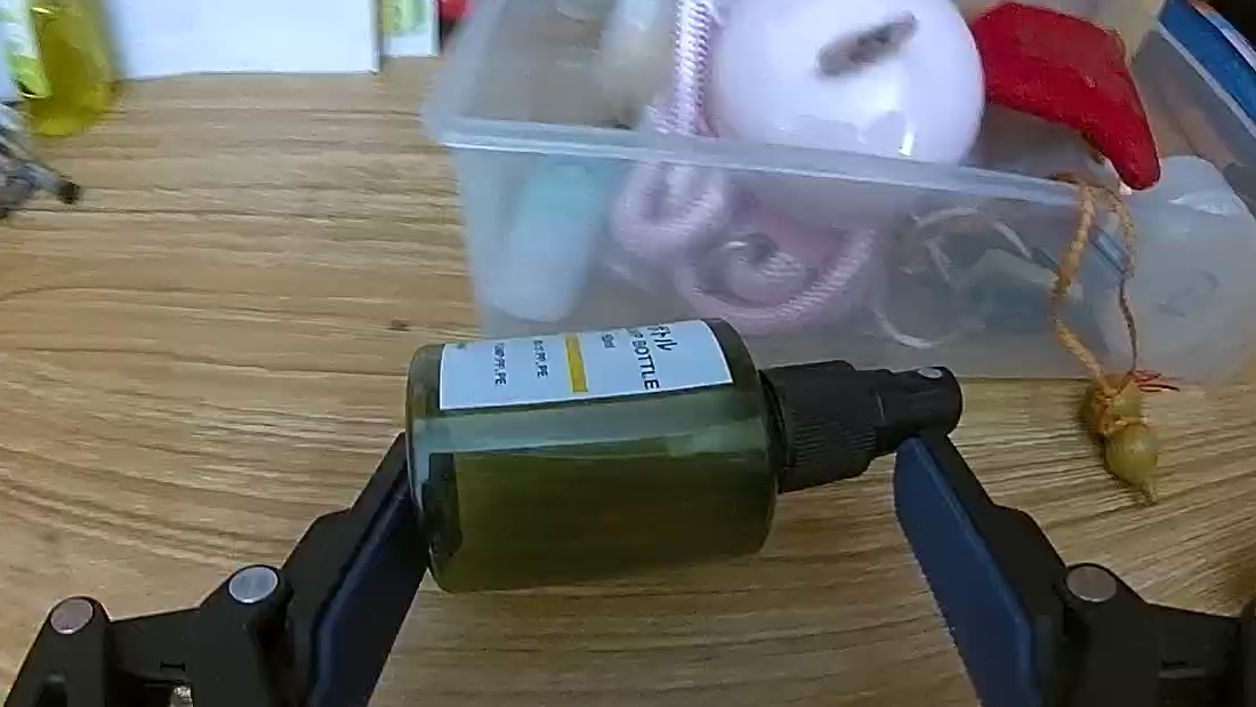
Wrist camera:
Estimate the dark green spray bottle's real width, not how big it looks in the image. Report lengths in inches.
about 1.4 inches

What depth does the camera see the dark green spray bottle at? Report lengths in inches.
about 3.6 inches

